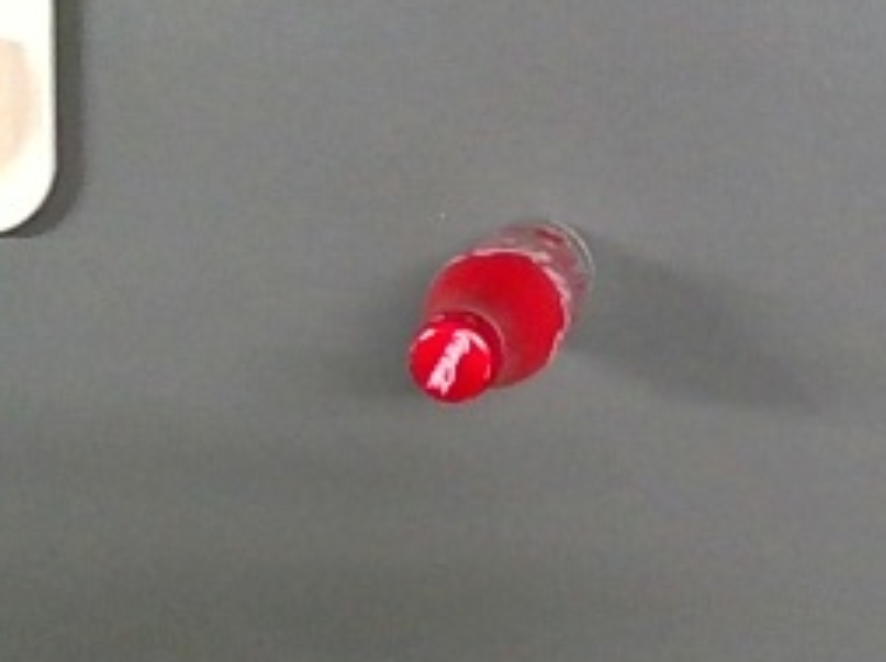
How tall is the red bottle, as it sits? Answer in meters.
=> Approximately 0.168m
